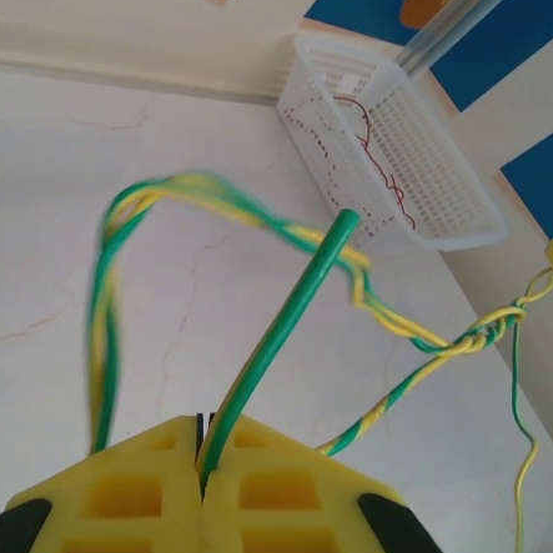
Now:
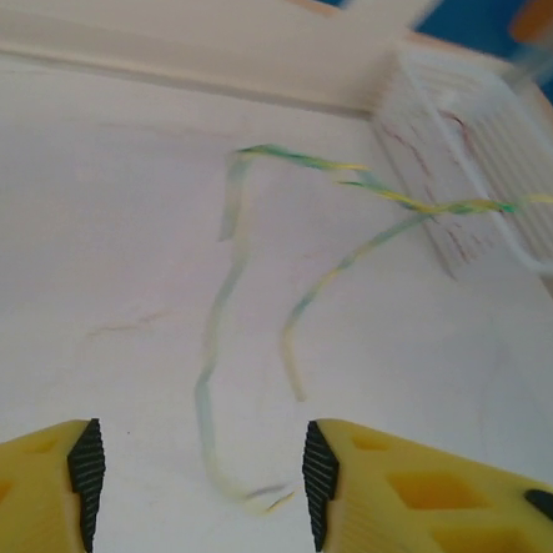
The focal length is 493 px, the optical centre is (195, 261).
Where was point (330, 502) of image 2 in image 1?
on the gripper
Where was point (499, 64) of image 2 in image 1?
[391, 47]
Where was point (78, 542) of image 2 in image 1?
on the gripper
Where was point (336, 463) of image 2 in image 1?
on the gripper
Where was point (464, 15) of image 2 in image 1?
[355, 2]
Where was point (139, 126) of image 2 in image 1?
[26, 123]
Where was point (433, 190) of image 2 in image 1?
[333, 174]
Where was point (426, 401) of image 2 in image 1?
[329, 380]
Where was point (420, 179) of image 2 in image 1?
[321, 163]
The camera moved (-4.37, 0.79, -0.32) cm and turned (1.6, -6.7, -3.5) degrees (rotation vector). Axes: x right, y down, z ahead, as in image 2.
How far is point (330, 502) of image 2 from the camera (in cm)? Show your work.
In image 1: it moves with the camera, so can't triangulate
Depth by eye ~ 8.2 cm
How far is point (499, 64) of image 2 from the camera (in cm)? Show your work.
In image 1: (391, 47)
Lens distortion: small
Corrected for the turn = (391, 47) rotated by (-1.6, 6.7, 3.5) degrees = (472, 66)
Disparity in x = 472 - 499 = -27 px
Pixels from centre = 472 - 195 = 277 px
Depth = (focal length * move right - pixels from centre * move ahead) / disparity = (493 * (-4.37) - 277 * (-0.32)) / (-27) = (-2154.41 - (-88.64)) / (-27) = -2065.77 / (-27) = 76.5 cm
